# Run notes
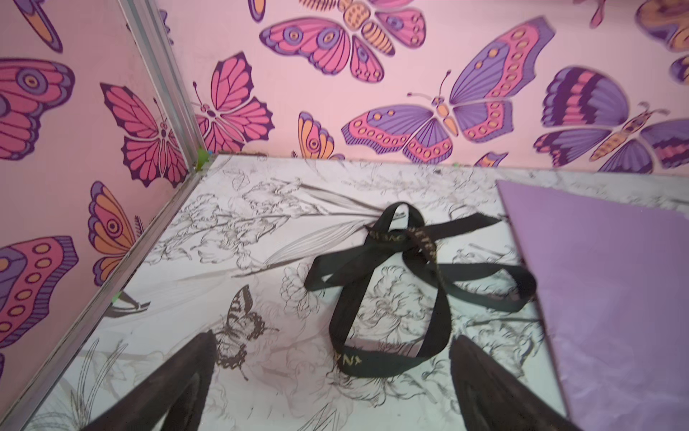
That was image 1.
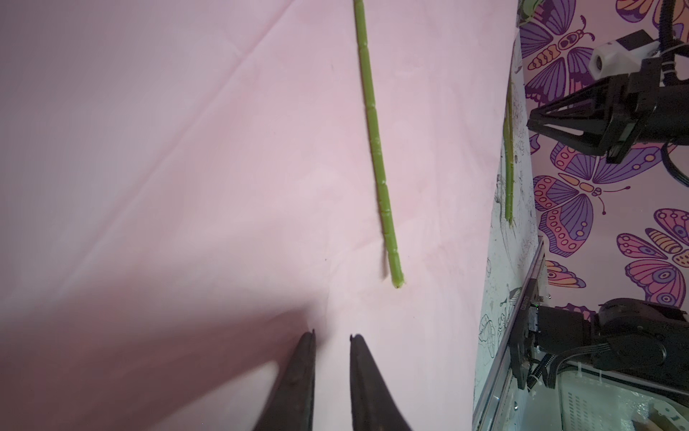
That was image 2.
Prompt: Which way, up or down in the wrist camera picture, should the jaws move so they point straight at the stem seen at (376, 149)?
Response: Up.

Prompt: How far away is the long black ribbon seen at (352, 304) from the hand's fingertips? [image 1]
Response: 17.4 centimetres.

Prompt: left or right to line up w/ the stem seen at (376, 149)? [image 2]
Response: Right.

